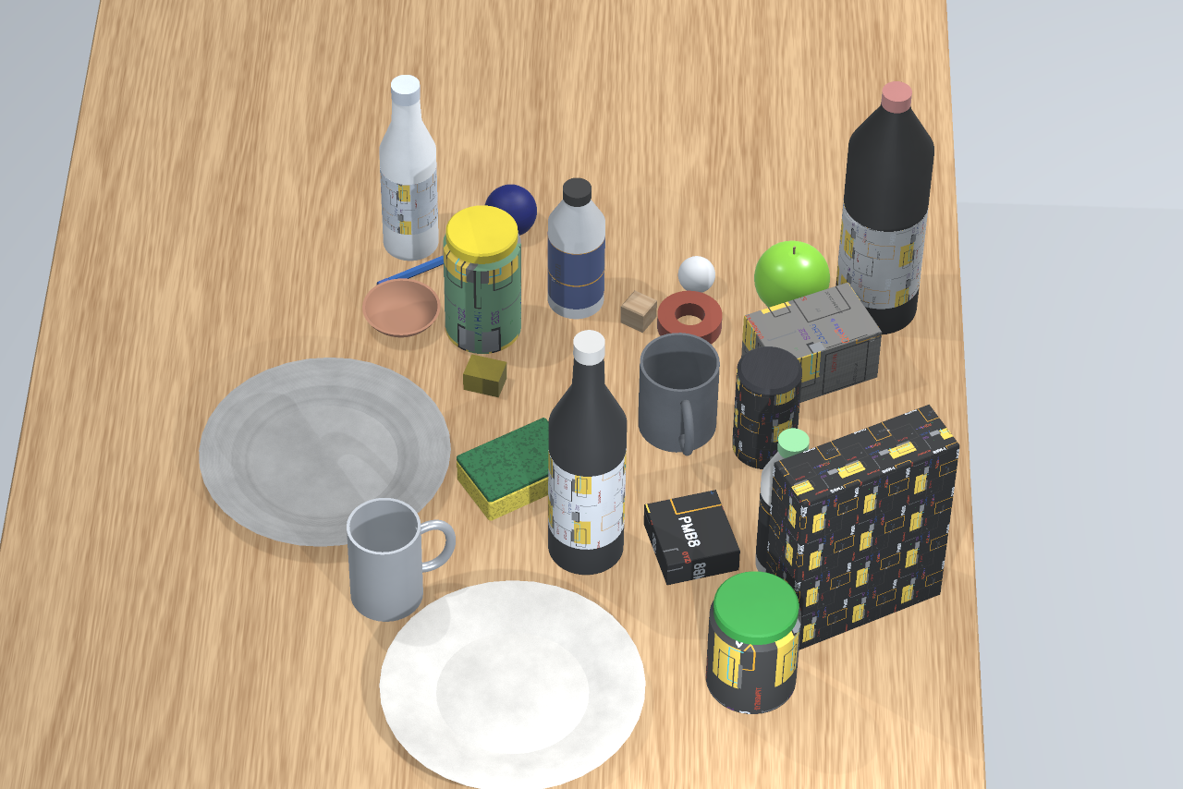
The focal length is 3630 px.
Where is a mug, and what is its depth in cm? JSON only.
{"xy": [678, 393], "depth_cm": 366.4}
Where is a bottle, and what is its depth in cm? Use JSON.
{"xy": [408, 176], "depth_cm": 381.7}
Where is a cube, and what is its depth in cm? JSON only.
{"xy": [639, 311], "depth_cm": 382.6}
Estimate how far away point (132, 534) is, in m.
3.649
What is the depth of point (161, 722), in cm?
349.1
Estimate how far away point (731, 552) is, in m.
3.602
